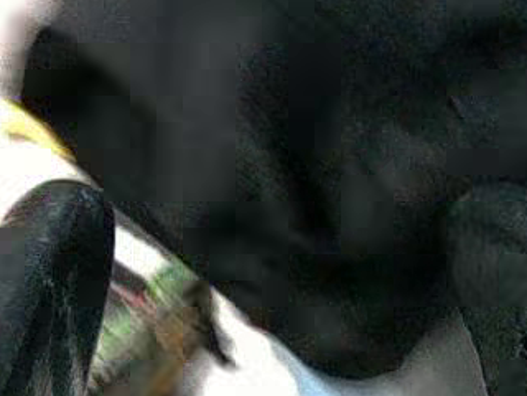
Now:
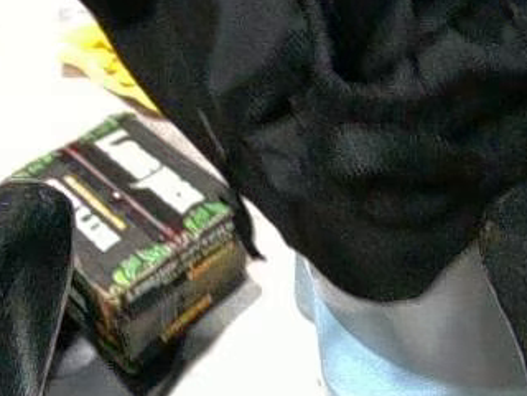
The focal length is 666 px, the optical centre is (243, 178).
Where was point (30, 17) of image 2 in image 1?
out of view
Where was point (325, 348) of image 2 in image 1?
out of view
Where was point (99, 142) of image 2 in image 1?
hidden
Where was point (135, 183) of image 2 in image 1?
hidden
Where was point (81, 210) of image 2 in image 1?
hidden
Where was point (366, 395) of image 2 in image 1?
out of view
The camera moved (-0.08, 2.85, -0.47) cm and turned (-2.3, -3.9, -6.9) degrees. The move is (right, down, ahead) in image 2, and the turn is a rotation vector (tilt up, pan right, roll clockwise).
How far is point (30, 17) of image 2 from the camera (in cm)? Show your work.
In image 1: out of view, so can't triangulate
Estimated depth ≈ 124.6 cm
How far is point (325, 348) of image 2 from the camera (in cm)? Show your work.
In image 1: out of view, so can't triangulate
Estimated depth ≈ 49.6 cm
